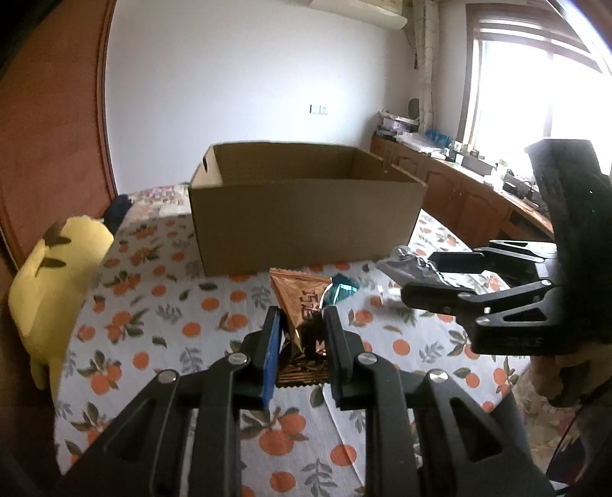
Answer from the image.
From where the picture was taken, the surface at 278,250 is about 286 millimeters away.
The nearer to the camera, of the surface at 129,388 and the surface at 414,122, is the surface at 129,388.
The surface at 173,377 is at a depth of 62 millimeters.
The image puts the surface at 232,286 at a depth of 276 millimeters.
